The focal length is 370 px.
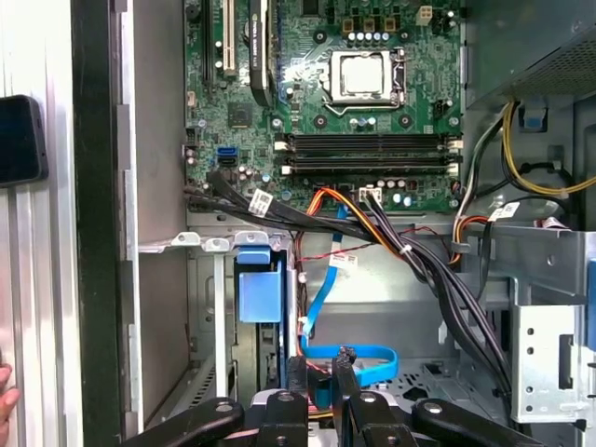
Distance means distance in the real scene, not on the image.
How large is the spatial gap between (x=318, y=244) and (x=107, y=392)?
0.576ft

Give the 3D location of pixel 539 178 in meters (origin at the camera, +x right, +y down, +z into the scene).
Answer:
(0.221, -0.046, 0.333)

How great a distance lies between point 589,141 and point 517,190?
0.071 m

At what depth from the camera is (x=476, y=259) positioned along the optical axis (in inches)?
11.45

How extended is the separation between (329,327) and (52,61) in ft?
1.187

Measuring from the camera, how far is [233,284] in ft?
0.667

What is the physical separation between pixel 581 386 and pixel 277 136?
0.256m

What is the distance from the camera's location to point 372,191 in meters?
0.304

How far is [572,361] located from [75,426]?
41.5cm

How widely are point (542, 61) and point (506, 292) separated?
0.196 meters

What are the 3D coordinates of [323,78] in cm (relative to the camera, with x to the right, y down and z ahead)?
(2.4, -13.1, 32.3)

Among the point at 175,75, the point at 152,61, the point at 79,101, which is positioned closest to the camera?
the point at 79,101

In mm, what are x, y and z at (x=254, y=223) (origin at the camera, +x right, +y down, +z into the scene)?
(-31, -4, 272)

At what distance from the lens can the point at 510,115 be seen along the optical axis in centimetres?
30.8

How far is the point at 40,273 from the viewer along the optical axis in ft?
1.152

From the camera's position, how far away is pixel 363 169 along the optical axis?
0.304 meters

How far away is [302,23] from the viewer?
32.3cm

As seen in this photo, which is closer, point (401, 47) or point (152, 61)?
point (152, 61)

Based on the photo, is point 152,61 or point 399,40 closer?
point 152,61

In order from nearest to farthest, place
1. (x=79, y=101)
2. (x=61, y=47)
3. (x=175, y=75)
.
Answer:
(x=79, y=101), (x=175, y=75), (x=61, y=47)

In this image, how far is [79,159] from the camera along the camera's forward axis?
17.1 centimetres

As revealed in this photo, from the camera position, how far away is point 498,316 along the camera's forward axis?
33.4 cm
